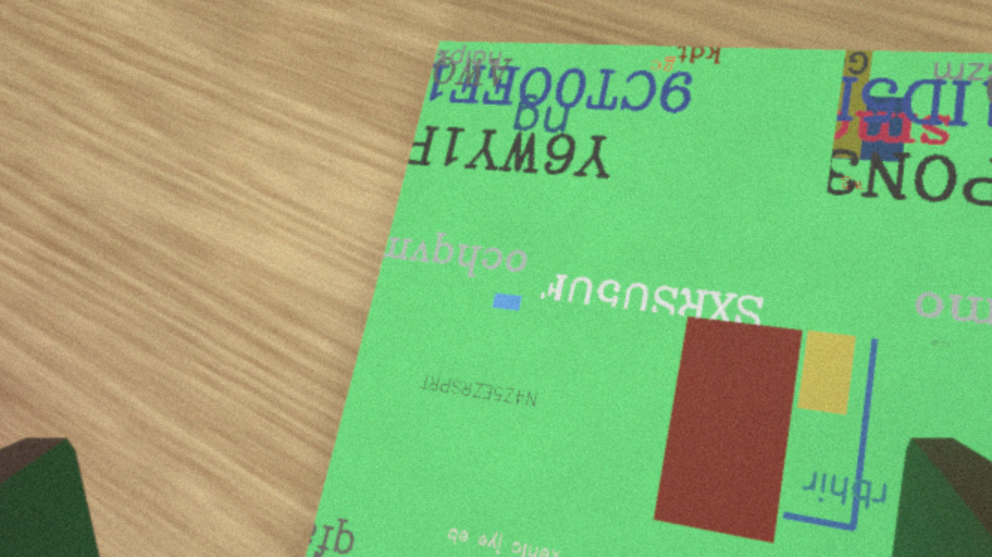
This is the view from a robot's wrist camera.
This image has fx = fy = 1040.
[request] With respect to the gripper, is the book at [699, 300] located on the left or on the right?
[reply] Right, that's it.
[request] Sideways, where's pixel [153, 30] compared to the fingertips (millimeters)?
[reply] From here, 129mm left.
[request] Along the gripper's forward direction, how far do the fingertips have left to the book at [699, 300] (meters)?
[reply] 0.108m ahead.
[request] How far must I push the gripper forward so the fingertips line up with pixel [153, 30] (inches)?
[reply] 9.5in.
